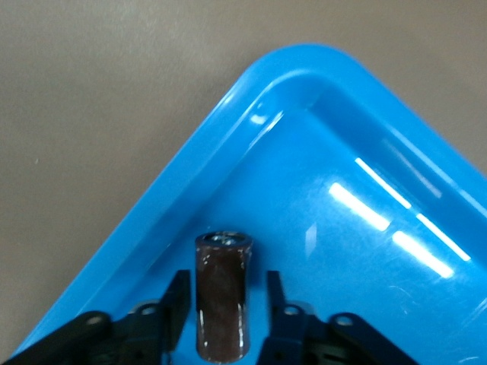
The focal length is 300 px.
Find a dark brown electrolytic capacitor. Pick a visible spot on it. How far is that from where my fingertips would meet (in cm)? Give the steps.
Where the fingertips would meet: pixel (227, 297), depth ≈ 16.4 cm
Dark brown electrolytic capacitor: pixel (223, 293), depth ≈ 13.7 cm
Ahead = object depth - fingertip depth = 13.7 - 16.4 = -2.7 cm
Right of the fingertips ≈ 0.0 cm
Down from the fingertips ≈ -1.2 cm
Total distance = √(ahead² + right² + down²) = √((-2.7)² + 0.0² + (-1.2)²) = 3.0 cm
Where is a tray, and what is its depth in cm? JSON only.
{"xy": [365, 266], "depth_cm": 16.6}
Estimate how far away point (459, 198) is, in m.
0.134
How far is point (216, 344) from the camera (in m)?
0.141
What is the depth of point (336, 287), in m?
0.168
